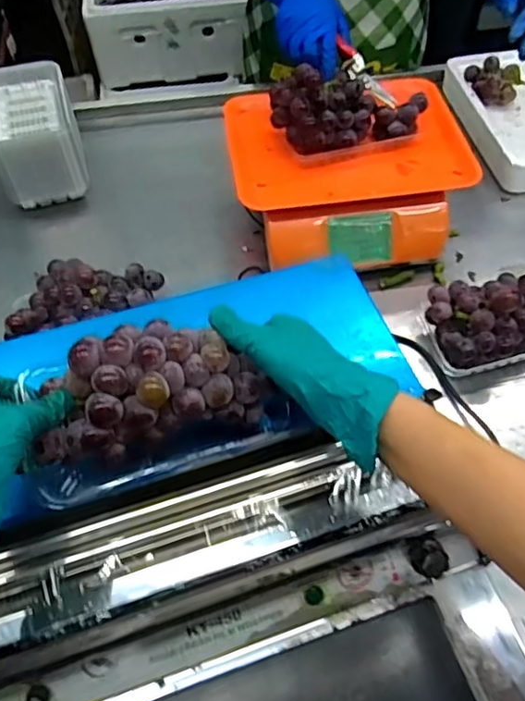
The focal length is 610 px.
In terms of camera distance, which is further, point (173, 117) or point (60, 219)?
point (173, 117)

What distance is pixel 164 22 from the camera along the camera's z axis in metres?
1.601

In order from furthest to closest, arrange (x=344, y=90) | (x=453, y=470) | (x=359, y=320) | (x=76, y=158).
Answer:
(x=76, y=158)
(x=344, y=90)
(x=359, y=320)
(x=453, y=470)

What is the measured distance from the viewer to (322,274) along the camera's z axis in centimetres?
60.0

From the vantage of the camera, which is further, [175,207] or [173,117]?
[173,117]

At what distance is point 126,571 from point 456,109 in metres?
0.945

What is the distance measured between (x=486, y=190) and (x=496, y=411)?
16.61 inches

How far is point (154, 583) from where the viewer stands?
0.417 m

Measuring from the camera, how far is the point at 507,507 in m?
0.318

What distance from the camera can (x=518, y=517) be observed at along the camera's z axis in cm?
31.5

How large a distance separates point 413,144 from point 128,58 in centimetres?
115.3

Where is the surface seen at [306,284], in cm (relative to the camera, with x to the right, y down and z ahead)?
(4.4, -6.6, 60.3)

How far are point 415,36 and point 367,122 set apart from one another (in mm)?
492

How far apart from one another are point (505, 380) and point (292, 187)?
0.350 meters

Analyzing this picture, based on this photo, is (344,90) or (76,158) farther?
(76,158)

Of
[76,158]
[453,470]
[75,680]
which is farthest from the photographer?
[76,158]

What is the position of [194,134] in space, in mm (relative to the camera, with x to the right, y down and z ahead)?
(-119, -379, 1067)

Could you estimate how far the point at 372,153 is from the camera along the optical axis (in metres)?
0.802

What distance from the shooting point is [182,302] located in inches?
26.47

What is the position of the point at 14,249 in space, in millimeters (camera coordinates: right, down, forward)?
(-356, -146, 885)

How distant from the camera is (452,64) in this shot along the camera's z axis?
1.078 metres

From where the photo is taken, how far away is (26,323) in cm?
70.6

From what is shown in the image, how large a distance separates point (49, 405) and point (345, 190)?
47.9cm
